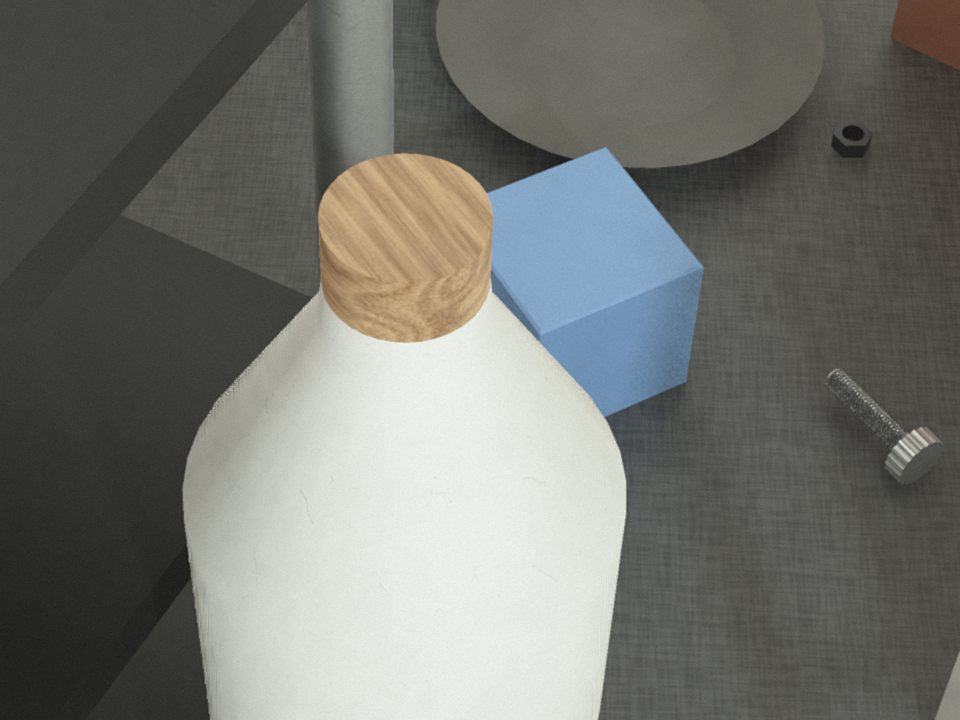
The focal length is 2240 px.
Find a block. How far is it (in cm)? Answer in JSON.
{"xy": [597, 278], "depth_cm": 70.9}
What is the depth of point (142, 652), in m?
0.671
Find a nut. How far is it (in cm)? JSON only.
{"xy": [854, 133], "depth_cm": 83.5}
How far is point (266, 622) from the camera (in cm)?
42.1
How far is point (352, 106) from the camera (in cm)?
50.6
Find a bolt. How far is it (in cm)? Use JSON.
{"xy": [903, 445], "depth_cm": 72.5}
